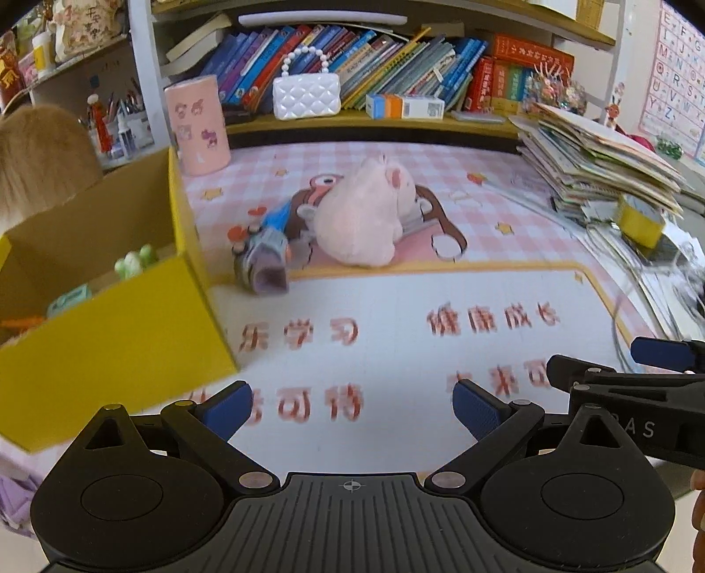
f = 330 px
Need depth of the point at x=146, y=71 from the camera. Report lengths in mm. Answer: 398 mm
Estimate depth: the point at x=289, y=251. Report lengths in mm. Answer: 306 mm
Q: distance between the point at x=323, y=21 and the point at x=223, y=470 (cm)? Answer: 68.3 cm
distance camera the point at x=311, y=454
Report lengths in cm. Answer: 20.2 cm
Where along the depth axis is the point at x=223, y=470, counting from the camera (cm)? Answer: 6.2 cm
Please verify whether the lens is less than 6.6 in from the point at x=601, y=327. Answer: No
